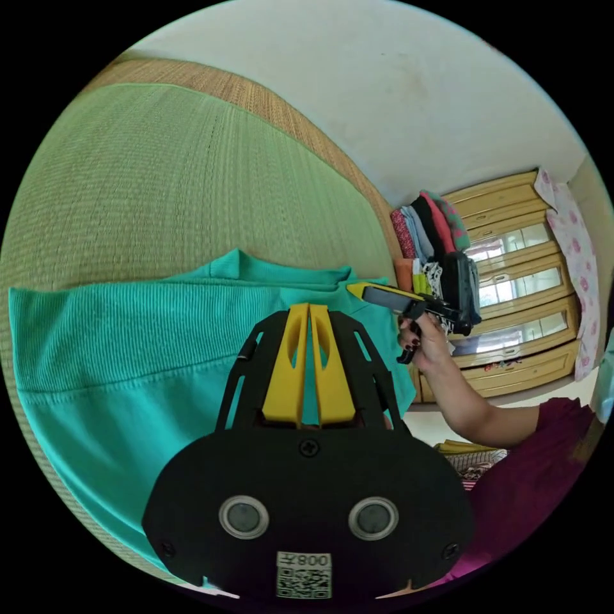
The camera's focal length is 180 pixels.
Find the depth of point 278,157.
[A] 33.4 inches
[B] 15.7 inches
B
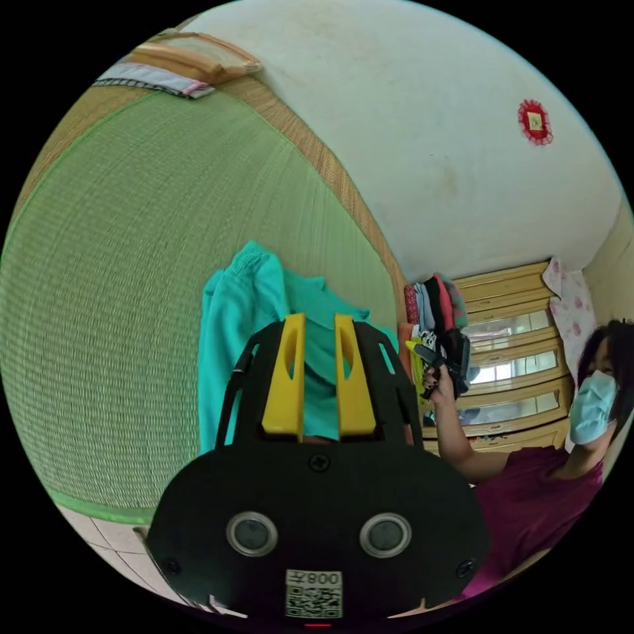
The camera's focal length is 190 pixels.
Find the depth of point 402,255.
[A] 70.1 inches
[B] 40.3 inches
A
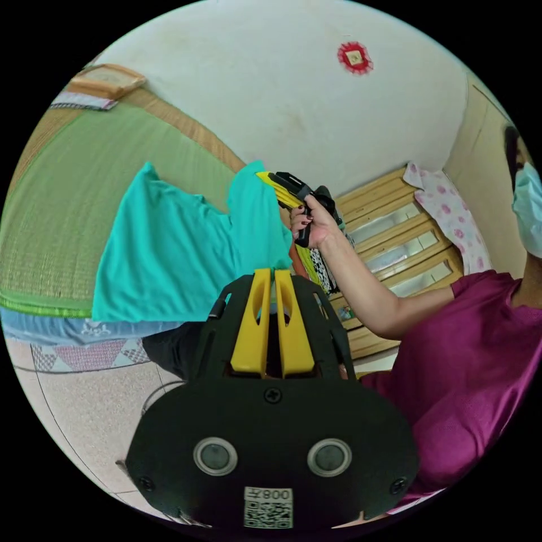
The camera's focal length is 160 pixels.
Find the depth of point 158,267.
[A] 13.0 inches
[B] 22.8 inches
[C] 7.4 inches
A
